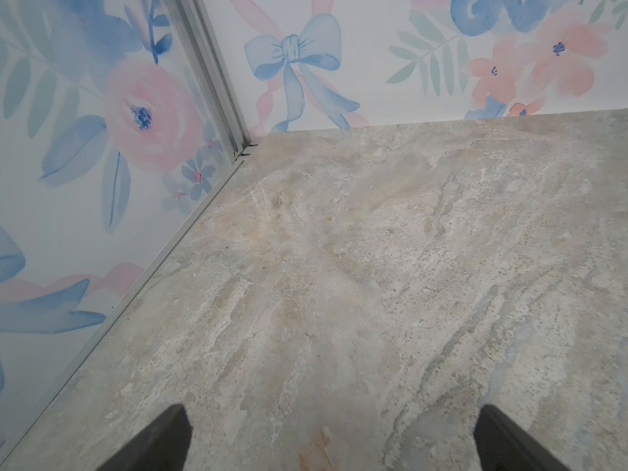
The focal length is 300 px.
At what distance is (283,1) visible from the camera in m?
0.40

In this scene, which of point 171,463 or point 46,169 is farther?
point 46,169

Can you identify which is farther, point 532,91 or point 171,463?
point 532,91

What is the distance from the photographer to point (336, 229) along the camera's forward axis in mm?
286

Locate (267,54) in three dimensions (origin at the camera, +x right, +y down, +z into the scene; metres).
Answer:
(-0.065, -0.241, 0.446)

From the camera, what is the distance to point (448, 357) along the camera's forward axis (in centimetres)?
17.5

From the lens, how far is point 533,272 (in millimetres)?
204

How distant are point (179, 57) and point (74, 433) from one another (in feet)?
1.36

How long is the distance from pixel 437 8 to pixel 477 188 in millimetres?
223

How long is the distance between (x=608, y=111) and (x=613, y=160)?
0.346 feet

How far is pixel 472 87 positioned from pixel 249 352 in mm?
409

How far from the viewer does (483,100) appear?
1.299ft

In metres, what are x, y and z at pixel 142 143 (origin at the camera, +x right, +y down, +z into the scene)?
(-0.203, -0.102, 0.379)

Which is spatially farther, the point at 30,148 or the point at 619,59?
the point at 619,59

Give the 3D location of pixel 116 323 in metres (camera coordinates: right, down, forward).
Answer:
(-0.164, 0.070, 0.262)

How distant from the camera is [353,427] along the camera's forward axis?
0.16 metres

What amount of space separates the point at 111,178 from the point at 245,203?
141mm

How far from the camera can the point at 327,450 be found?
0.16m

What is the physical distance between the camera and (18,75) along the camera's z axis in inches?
10.71

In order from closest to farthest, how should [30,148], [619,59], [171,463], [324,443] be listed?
1. [171,463]
2. [324,443]
3. [30,148]
4. [619,59]

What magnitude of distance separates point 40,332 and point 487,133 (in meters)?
0.50

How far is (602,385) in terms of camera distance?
0.477ft

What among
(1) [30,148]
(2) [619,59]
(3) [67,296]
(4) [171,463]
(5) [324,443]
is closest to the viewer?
(4) [171,463]
